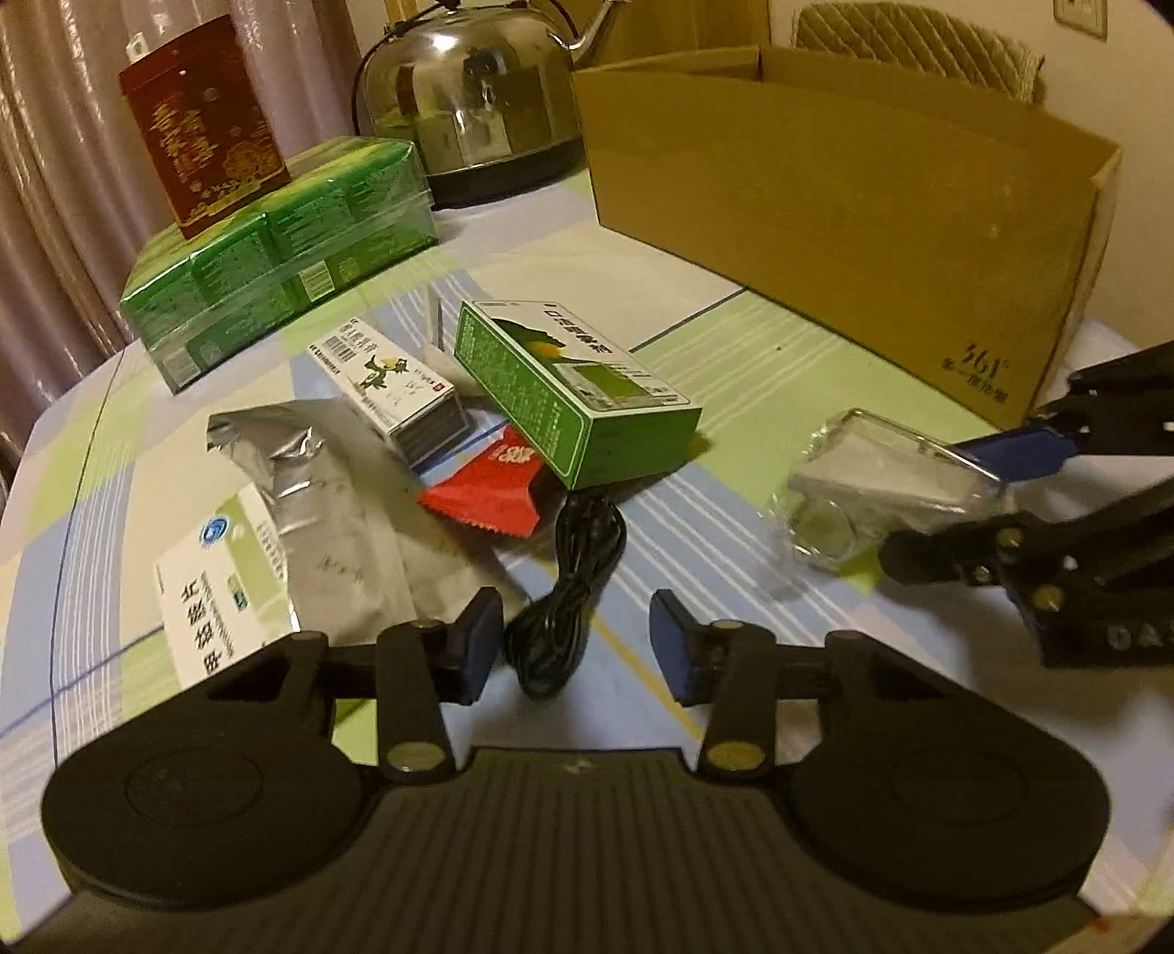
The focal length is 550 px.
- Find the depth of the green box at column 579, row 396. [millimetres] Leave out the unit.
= 191
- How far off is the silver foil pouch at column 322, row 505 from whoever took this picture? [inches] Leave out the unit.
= 6.6
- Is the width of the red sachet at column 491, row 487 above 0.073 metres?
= nope
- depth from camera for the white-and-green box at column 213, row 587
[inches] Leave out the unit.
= 7.4
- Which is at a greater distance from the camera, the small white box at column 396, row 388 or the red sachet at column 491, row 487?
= small white box
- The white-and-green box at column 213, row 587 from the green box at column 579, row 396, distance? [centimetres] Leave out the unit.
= 16.9
